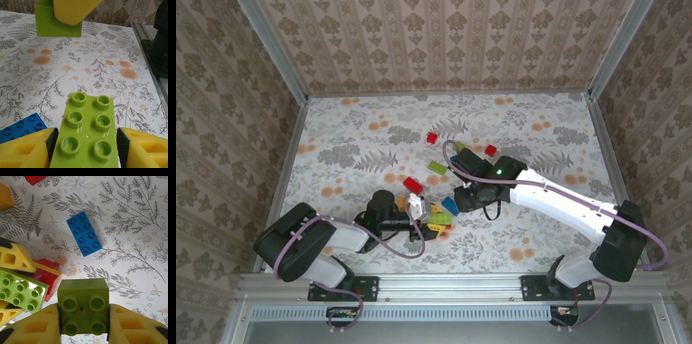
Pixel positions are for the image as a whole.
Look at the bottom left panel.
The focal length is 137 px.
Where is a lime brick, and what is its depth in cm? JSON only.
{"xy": [14, 288], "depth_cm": 13.9}
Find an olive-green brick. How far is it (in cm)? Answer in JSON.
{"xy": [82, 293], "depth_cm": 8.1}
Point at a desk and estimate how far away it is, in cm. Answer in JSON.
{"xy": [137, 246], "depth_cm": 22.0}
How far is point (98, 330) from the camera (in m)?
0.082
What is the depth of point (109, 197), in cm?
21.6
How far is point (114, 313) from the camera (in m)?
0.077
